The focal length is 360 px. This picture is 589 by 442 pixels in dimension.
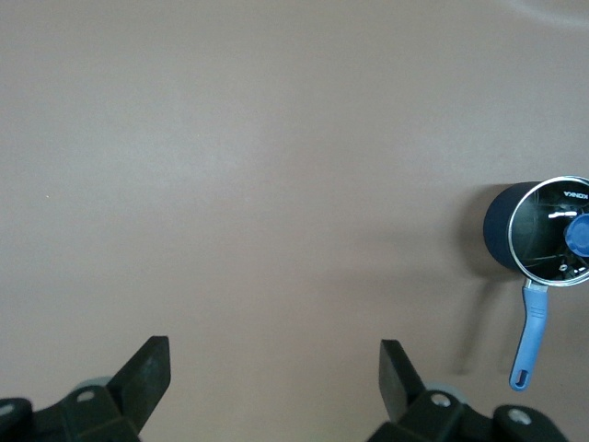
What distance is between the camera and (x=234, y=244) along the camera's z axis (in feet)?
2.075

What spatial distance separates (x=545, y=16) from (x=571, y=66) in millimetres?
96

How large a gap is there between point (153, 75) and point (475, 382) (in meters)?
0.799

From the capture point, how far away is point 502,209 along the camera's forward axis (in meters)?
0.582

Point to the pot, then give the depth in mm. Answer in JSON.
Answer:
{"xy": [538, 230], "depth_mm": 574}

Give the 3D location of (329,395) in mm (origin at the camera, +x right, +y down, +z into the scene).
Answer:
(59, 317, 660)

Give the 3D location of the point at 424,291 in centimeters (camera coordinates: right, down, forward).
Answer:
(23.0, 12.0, 64.2)

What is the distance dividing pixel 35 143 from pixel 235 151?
347 mm

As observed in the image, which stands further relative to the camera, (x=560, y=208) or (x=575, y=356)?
(x=575, y=356)

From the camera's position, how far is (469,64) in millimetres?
606

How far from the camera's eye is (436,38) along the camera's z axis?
602 mm

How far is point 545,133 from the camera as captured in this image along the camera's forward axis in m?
0.618

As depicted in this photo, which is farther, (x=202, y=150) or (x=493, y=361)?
(x=493, y=361)

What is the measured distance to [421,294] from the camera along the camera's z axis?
25.31 inches

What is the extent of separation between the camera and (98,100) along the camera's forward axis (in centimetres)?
60.7

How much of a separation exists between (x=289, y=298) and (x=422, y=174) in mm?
322

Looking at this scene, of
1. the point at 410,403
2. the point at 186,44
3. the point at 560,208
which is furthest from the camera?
the point at 186,44

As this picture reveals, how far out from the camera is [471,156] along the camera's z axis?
621 mm
